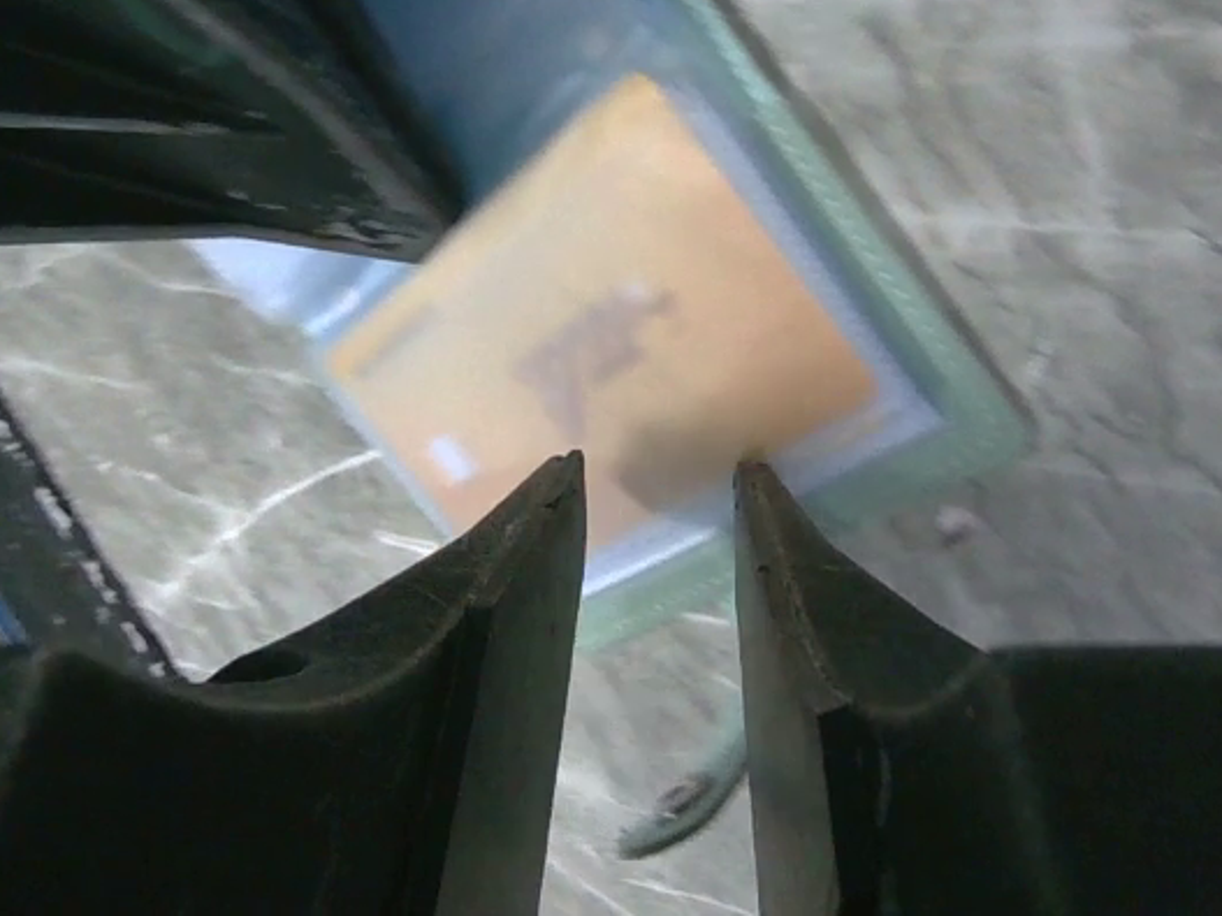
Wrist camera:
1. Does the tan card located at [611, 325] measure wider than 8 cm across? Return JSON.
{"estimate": false}
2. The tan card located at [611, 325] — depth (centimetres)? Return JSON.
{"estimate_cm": 15.9}
